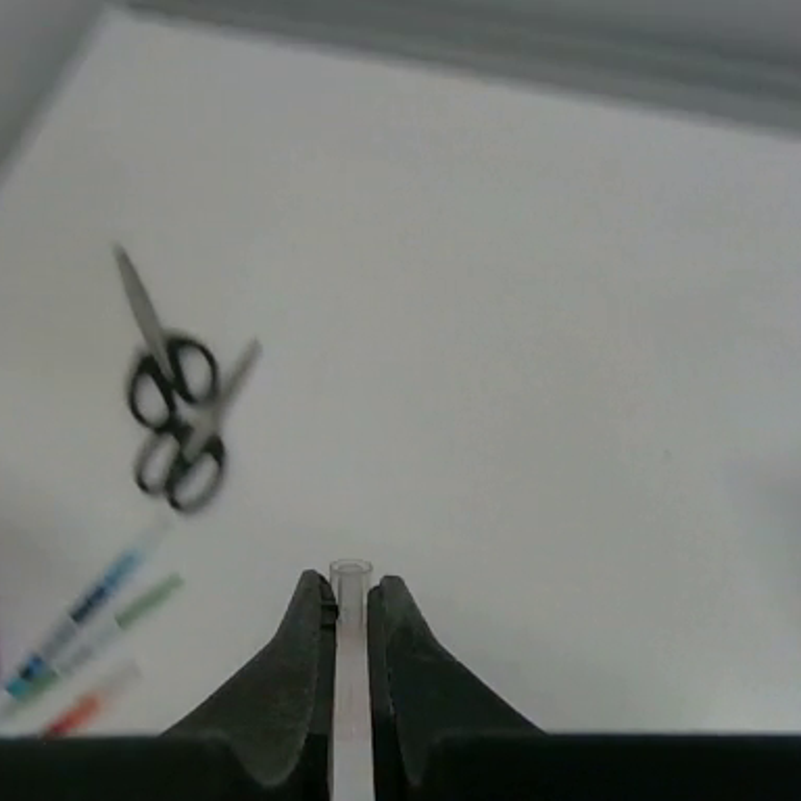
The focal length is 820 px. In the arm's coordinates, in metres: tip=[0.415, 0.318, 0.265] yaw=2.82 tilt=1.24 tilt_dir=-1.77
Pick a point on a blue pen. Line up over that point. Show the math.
Blue pen: pixel (130, 560)
Spot straight below the gripper: (545, 717)
Error right in the picture ≈ -0.240 m
Error up in the picture ≈ 0.099 m
Picture right, in the arm's axes = (cos(yaw), sin(yaw)) = (cos(2.82), sin(2.82)) = (-0.949, 0.316)
Picture up, in the arm's axes = (-sin(yaw), cos(yaw)) = (-0.316, -0.949)
Move = error right × picture right + error up × picture up = -0.240 × (-0.949, 0.316) + 0.099 × (-0.316, -0.949) = (0.196, -0.170) m
Target = tip + move = (0.415, 0.318) + (0.196, -0.170) = (0.611, 0.148) m
Distance to move = √(0.196² + (-0.170)²) = 0.259 m
Already lined up (within 0.02 m)? 0.259 ≥ 0.02, so no
